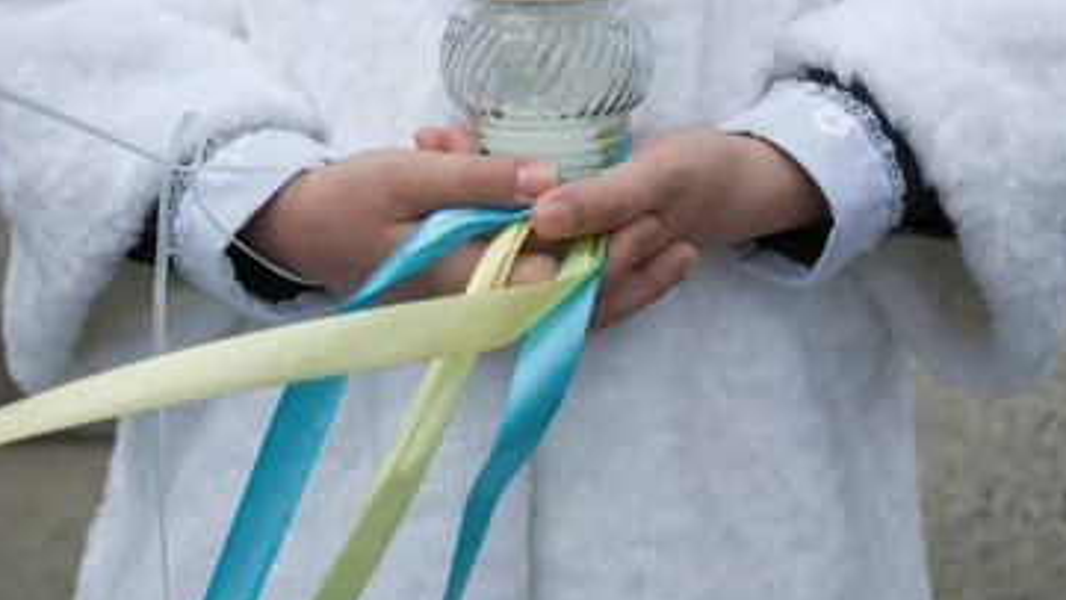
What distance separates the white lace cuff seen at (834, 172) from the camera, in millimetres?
1195 mm
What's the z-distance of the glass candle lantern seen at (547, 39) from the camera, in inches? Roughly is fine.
45 in
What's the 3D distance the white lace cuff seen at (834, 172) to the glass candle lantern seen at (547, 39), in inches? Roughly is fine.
6 in
